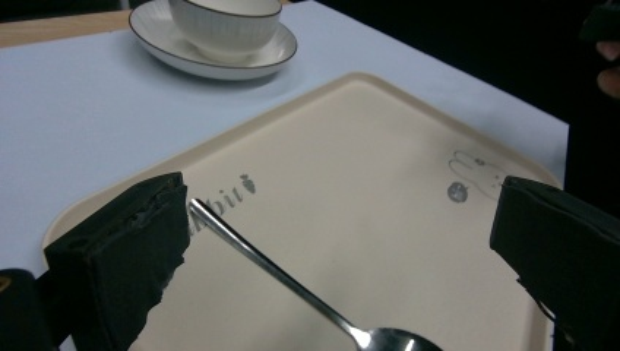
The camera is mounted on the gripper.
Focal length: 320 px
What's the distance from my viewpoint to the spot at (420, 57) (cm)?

roughly 54.0 cm

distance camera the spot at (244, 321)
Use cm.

roughly 17.1 cm

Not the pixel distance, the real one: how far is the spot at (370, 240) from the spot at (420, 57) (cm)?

roughly 42.1 cm

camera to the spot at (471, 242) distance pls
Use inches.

roughly 10.0 in

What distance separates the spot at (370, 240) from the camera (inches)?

roughly 9.1 in

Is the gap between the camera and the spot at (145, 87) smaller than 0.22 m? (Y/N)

N

